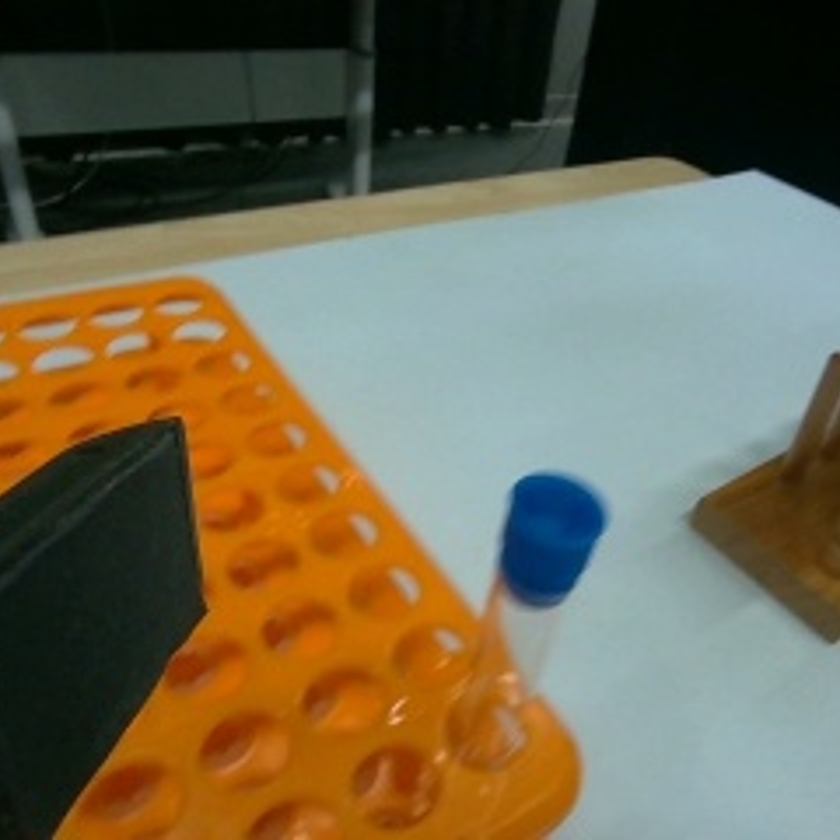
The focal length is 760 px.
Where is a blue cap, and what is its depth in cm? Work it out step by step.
Position in the image: (558, 516)
Endpoints: (536, 605), (565, 478)
Apparent size = sqrt((565 - 536)^2 + (605 - 478)^2) = 130 px
Physical size: about 2.2 cm
Depth = focal length * physical size / apparent size = 760 * 2.2 / 130 = 12.9 cm
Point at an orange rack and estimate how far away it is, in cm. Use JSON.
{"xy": [278, 743], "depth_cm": 16.0}
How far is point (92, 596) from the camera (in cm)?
6.7
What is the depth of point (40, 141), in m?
1.865
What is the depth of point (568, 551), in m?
0.118
